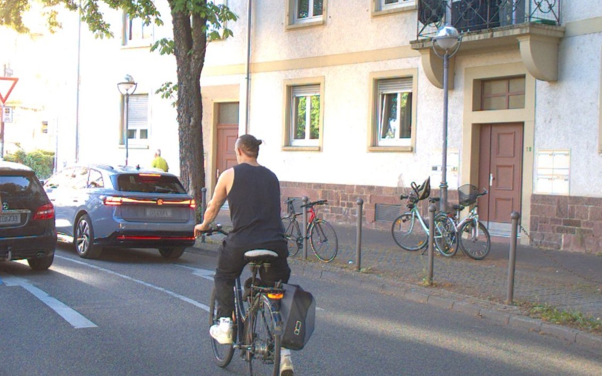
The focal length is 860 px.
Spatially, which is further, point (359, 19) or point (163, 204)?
point (359, 19)

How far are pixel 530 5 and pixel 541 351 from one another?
34.3ft

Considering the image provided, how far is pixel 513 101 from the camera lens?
18986 millimetres

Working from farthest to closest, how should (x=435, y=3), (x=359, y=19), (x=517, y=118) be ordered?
1. (x=359, y=19)
2. (x=435, y=3)
3. (x=517, y=118)

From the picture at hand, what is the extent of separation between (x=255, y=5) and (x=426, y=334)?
1638cm

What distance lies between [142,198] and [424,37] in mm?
8515

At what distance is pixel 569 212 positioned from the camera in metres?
16.2

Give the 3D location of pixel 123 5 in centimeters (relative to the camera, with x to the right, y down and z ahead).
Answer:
(-457, -450, 2182)

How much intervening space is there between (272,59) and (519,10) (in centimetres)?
684

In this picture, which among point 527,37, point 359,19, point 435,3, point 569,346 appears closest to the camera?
point 569,346

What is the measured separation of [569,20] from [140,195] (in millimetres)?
8552

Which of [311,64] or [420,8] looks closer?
[420,8]

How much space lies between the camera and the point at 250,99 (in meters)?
23.5

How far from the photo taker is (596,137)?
15809mm

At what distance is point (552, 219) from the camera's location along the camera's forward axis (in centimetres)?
1653

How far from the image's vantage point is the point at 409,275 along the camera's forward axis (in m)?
12.5

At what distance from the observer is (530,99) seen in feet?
55.9

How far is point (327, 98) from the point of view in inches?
851

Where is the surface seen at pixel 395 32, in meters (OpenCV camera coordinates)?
(2.17, -3.42, 20.00)

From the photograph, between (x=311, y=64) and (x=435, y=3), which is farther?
(x=311, y=64)

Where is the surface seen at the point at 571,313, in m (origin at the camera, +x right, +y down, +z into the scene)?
(2.82, 1.25, 9.30)

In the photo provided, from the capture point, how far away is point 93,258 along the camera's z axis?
45.8ft

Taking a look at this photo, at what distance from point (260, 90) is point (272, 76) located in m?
0.56
